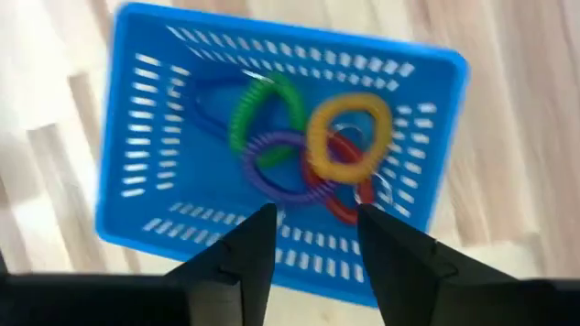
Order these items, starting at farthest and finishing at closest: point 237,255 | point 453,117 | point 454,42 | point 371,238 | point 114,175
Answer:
point 454,42 → point 114,175 → point 453,117 → point 371,238 → point 237,255

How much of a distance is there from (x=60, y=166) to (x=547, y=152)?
12.40 inches

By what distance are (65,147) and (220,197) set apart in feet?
0.39

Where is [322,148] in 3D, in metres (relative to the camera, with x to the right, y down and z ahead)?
(0.017, -0.008, 0.159)

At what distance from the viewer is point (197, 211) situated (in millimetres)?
184

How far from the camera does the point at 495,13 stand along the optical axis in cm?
16.6

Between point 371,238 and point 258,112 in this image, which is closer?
point 371,238

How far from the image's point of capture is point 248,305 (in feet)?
0.22

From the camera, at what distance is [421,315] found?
6.4 centimetres

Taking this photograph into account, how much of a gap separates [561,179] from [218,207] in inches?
8.05

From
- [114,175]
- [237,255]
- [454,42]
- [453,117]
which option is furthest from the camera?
[454,42]

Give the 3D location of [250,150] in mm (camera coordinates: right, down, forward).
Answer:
(-23, -7, 172)

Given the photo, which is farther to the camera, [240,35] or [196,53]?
[196,53]

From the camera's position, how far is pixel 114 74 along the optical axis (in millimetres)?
137

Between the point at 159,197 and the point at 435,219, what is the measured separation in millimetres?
170

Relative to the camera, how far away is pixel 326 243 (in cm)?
17.4

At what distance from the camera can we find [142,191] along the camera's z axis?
0.17 metres

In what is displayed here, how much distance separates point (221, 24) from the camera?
129 millimetres

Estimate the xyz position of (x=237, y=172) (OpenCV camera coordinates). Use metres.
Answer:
(-0.034, 0.006, 0.194)

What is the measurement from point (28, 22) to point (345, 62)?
0.715 ft

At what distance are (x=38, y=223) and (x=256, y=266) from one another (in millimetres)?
232

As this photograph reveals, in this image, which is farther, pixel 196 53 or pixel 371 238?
pixel 196 53

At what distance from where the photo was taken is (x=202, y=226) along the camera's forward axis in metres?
0.17
